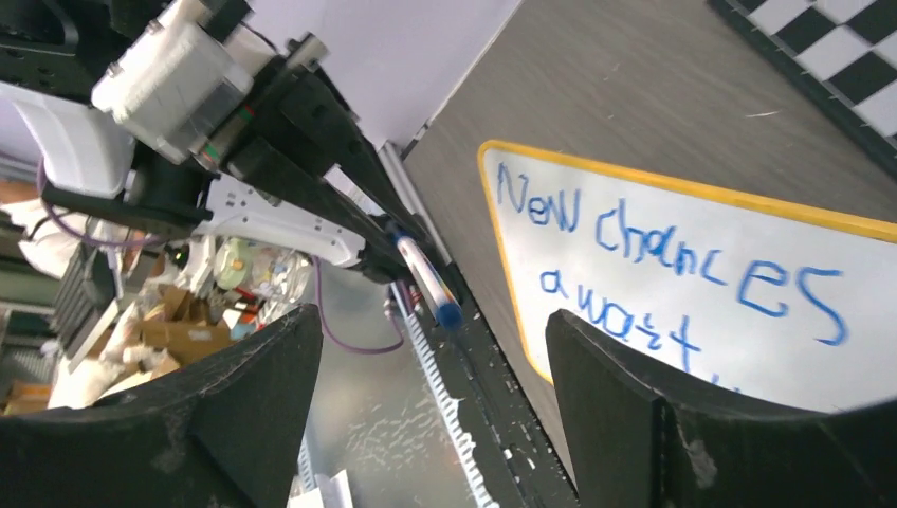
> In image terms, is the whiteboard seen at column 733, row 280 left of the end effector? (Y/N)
N
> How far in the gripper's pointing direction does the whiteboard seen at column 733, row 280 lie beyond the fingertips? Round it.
6 cm.
